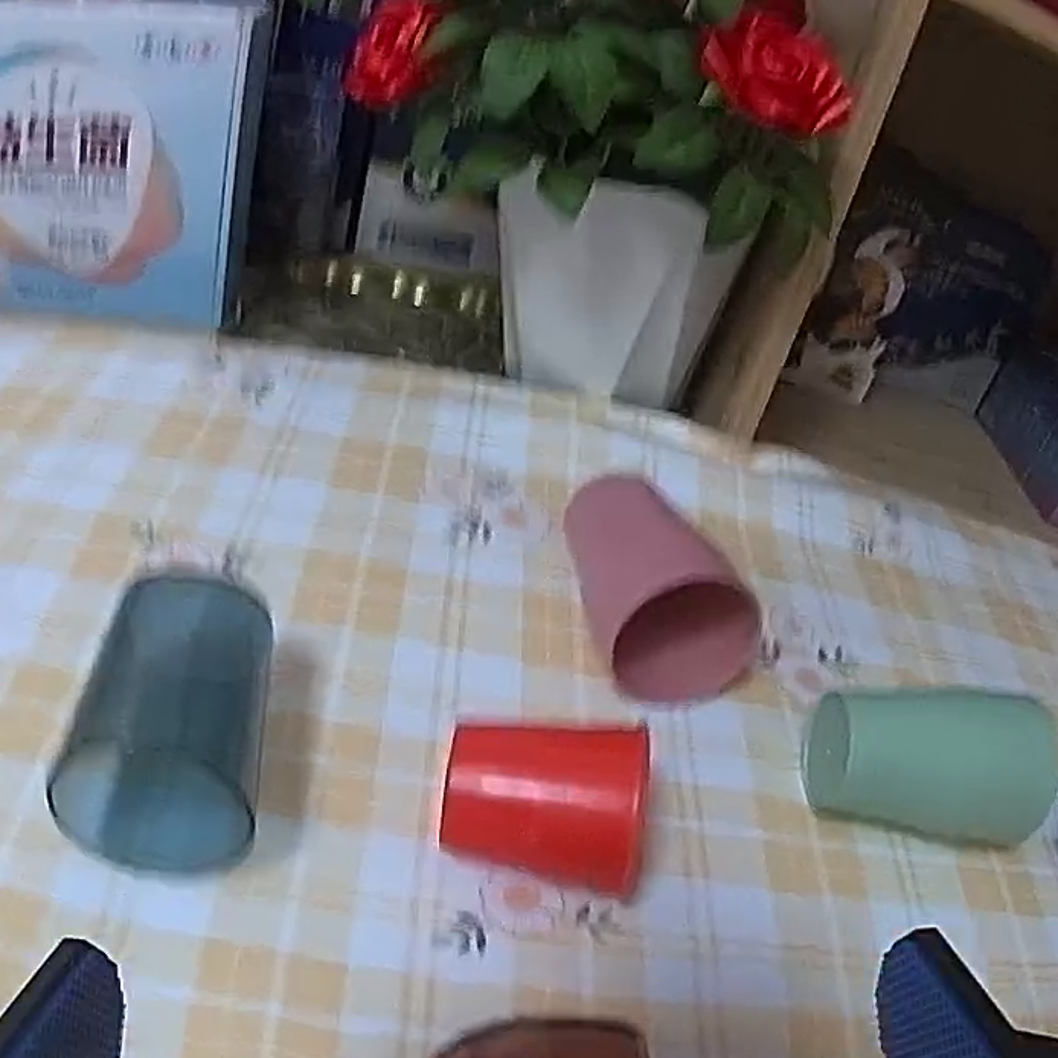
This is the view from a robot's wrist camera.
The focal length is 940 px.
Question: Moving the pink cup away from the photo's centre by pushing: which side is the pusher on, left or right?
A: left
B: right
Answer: A

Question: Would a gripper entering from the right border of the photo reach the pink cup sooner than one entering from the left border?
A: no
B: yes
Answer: B

